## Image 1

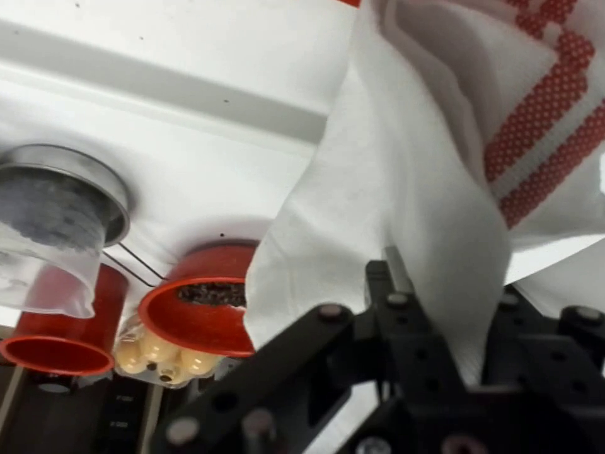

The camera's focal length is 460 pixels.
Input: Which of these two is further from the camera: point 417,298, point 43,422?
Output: point 43,422
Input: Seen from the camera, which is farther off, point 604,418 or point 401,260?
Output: point 401,260
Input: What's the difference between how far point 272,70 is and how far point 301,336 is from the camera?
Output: 15.5 cm
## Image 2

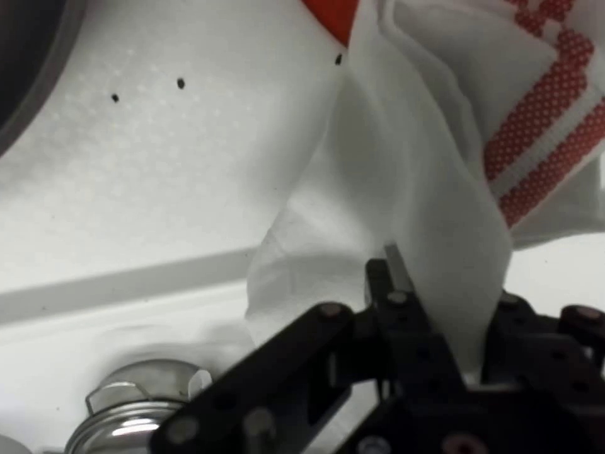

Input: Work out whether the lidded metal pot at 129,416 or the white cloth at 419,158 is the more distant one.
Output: the lidded metal pot
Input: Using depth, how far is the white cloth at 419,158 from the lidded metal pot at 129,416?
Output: 27.4 cm
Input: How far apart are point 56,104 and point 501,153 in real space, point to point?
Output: 20.2 cm
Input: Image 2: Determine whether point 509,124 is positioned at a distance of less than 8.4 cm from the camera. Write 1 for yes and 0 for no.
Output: 0
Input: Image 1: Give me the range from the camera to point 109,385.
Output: 201.2 cm
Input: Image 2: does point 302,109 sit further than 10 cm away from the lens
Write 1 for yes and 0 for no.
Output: 1
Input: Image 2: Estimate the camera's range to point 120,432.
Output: 31.7 cm
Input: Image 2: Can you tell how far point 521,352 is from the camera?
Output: 9.9 cm
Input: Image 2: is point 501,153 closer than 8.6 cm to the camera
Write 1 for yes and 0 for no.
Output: 0
